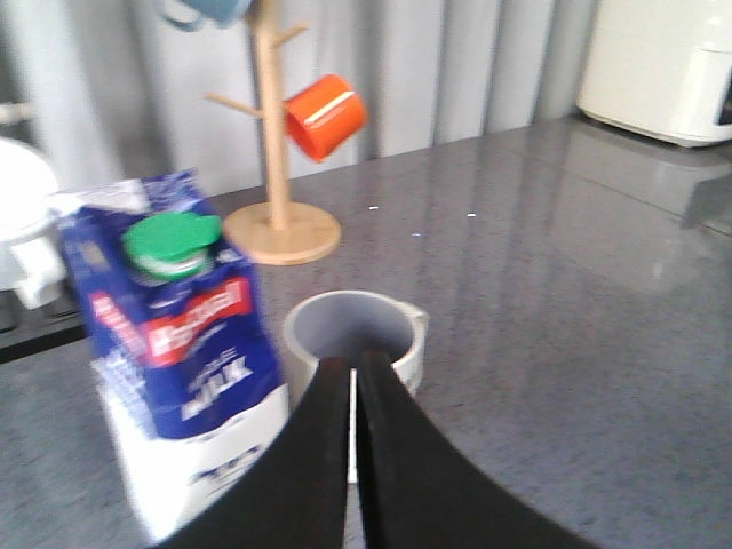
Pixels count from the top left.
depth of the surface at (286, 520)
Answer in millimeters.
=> 62
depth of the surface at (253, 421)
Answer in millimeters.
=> 262
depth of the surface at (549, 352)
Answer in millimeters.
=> 462
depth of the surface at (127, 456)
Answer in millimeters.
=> 295
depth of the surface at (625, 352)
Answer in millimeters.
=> 467
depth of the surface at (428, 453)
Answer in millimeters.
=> 76
